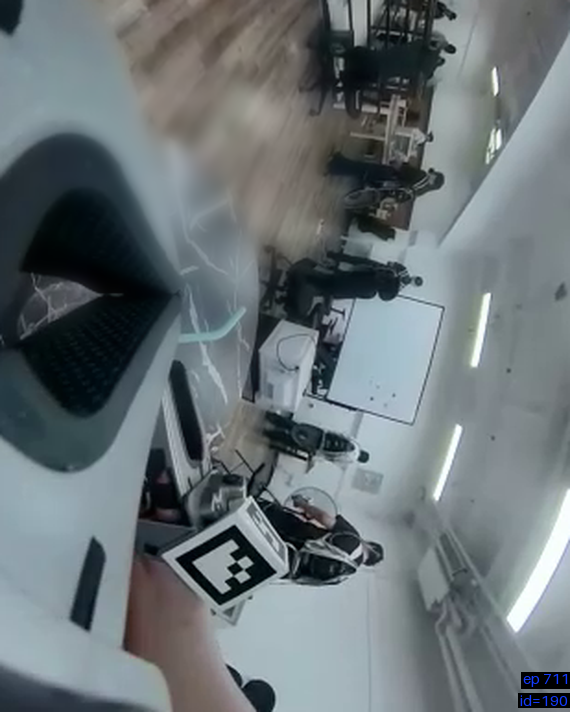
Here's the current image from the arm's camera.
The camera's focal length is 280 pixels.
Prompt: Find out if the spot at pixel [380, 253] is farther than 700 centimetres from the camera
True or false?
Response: False.

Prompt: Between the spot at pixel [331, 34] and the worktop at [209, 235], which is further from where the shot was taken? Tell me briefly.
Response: the spot at pixel [331, 34]

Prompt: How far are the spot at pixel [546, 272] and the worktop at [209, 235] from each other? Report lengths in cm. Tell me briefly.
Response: Roughly 477 centimetres.

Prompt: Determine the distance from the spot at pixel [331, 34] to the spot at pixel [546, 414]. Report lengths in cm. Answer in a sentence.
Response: The distance is about 487 centimetres.

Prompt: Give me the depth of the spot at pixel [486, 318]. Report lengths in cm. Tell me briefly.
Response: Somewhere near 383 centimetres.

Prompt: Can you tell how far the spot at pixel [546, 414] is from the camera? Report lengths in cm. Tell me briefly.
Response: Approximately 265 centimetres.

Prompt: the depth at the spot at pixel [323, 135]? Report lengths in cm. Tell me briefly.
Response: Looks like 255 centimetres.

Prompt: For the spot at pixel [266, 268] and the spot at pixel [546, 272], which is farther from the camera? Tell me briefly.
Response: Farther: the spot at pixel [546, 272]

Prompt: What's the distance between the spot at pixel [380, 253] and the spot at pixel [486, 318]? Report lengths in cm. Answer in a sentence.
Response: It's about 232 centimetres.

